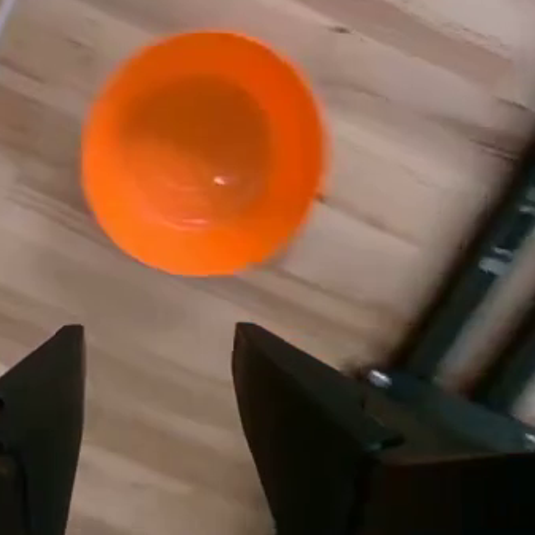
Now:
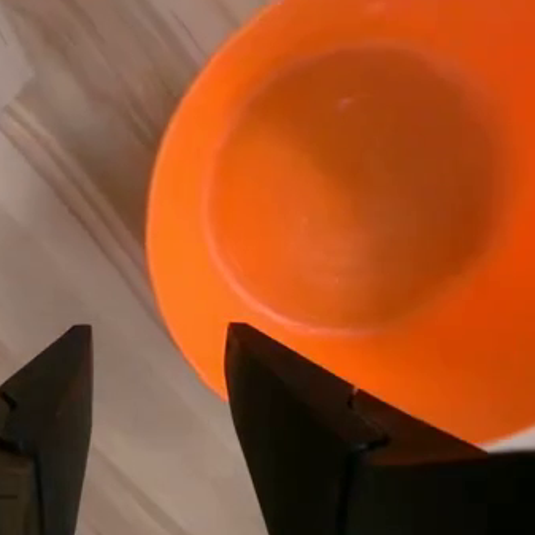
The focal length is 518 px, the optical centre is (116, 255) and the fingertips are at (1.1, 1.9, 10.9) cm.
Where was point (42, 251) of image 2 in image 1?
[61, 254]
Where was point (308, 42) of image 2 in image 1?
[146, 89]
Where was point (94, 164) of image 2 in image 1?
[70, 199]
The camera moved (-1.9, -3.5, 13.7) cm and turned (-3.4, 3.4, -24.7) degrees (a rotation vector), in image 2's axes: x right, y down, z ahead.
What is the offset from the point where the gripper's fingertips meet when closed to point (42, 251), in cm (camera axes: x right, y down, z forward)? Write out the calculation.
In image 1: (61, 254)
Lens distortion: small
Corrected for the turn = (61, 254) rotated by (3.4, -3.4, 24.7) degrees = (42, 194)
Parallax in y = 194 - 251 = -57 px
Pixels from centre = 194 - 255 = -61 px
Depth = (focal length * move down - pixels from centre * move ahead) / parallax = (518 * (-3.5) - (-61) * 13.7) / (-57) = (-1813 - (-835.7)) / (-57) = -977.3 / (-57) = 17.1 cm
Right of the camera = (x - centre x) * depth / focal length = (42 - 116) * 17.1 / 518 = -2.4 cm
Down from the camera = (y - centre y) * depth / focal length = (251 - 255) * 17.1 / 518 = -0.1 cm
From the fingertips = (right, down, depth) - fingertips = (-2.4, -0.1, 17.1) - (1.1, 1.9, 10.9) = (-3.5, -2.0, 6.2) cm
Between the fingers? no
